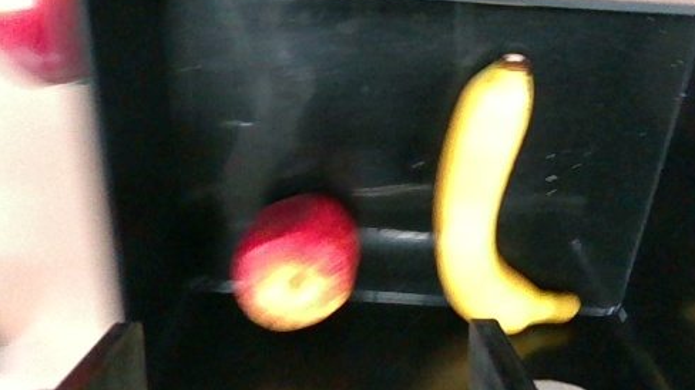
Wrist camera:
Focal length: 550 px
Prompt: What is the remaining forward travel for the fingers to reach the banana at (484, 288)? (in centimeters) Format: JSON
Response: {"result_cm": 17.8}

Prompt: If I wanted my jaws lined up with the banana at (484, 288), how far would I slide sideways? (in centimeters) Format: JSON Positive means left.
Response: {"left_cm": -9.8}

